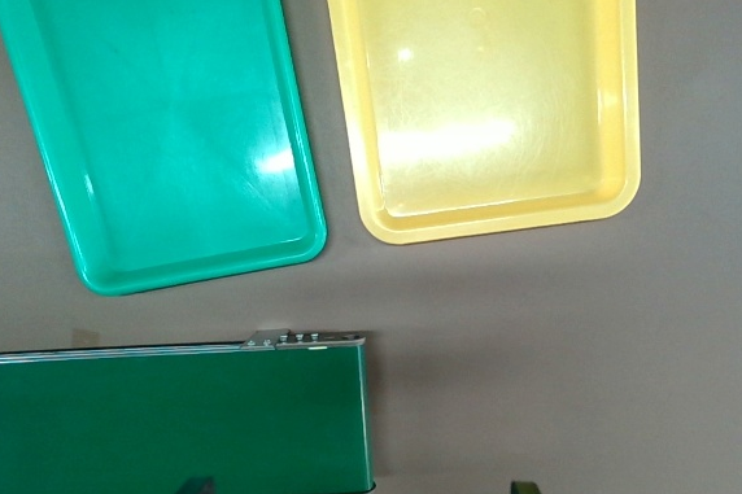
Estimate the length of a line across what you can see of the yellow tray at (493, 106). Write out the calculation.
Actual span ≈ 26.7 cm
Edge pixels: (346, 121), (637, 112)
Span in pixels = √((637 − 346)² + (121 − 112)²) = 291 px
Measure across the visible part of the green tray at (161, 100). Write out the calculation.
Actual span ≈ 25.0 cm
Edge pixels: (41, 151), (299, 99)
Span in pixels = √((299 − 41)² + (151 − 99)²) = 263 px
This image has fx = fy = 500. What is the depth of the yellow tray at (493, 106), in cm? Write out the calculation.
Depth = focal length × actual span ÷ span in pixels = 500 × 26.7 ÷ 291 = 45.9 cm
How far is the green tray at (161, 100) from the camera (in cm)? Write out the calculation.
Depth = focal length × actual span ÷ span in pixels = 500 × 25.0 ÷ 263 = 47.5 cm
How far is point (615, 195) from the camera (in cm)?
47.7
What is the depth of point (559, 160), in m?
0.49
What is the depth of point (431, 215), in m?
0.50
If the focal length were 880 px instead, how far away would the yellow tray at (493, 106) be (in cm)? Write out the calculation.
Depth = focal length × actual span ÷ span in pixels = 880 × 26.7 ÷ 291 = 80.7 cm
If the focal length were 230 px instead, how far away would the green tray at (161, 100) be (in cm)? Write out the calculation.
Depth = focal length × actual span ÷ span in pixels = 230 × 25.0 ÷ 263 = 21.9 cm
